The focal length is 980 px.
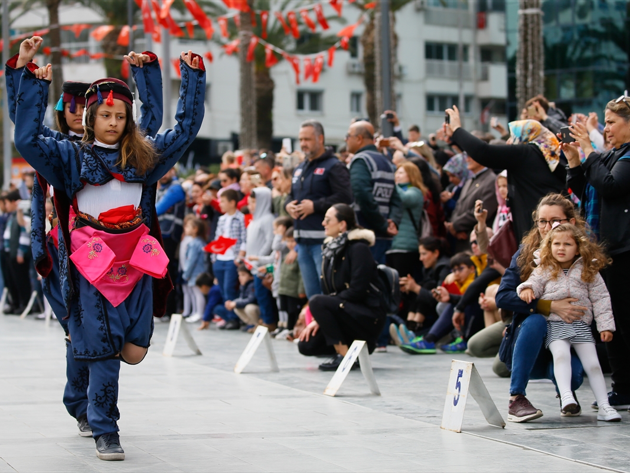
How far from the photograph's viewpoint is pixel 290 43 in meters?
38.2

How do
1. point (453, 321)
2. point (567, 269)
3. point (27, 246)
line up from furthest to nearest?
point (27, 246), point (453, 321), point (567, 269)

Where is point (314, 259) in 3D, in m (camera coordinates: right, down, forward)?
(-0.01, 0.25, 10.50)

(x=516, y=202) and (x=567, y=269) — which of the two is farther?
(x=516, y=202)

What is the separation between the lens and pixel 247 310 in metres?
12.6

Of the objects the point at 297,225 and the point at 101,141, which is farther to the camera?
the point at 297,225

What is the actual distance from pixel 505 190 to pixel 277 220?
3332mm

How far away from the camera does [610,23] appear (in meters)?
36.1

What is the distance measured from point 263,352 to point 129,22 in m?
16.8

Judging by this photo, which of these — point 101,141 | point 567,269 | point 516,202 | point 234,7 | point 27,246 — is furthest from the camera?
point 234,7

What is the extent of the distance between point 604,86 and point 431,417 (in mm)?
32003

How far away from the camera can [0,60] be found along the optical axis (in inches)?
1595

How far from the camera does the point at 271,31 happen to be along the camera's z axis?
3691 centimetres

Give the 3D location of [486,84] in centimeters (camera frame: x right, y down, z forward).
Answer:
(1029, -913, 5900)

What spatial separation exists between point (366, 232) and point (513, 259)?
2.36m

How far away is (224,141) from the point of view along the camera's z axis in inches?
2042

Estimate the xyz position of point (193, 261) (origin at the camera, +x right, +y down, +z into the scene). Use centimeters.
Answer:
(-173, 36, 1403)

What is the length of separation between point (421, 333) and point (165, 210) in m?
4.84

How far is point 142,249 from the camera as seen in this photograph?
5480mm

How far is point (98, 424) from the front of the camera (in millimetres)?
5301

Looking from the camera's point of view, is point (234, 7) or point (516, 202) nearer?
point (516, 202)

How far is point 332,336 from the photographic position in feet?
29.1

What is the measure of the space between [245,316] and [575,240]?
691 centimetres
